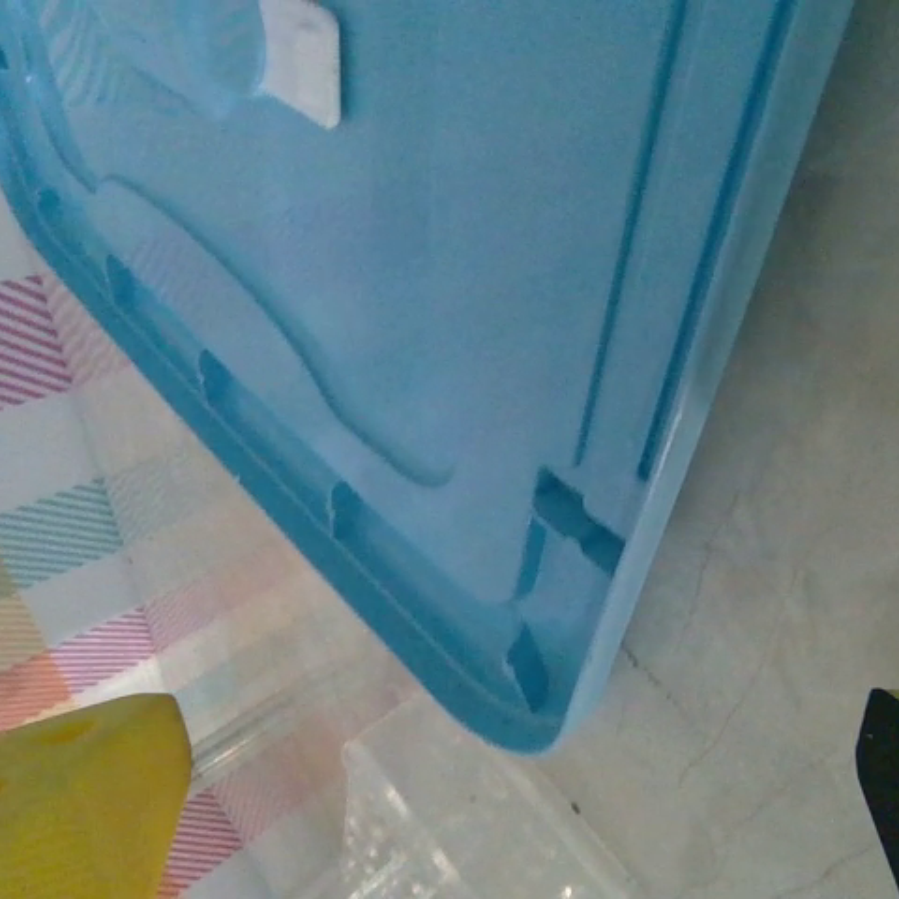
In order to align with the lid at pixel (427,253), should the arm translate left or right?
Left
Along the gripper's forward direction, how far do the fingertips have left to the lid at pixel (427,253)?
6.1 centimeters
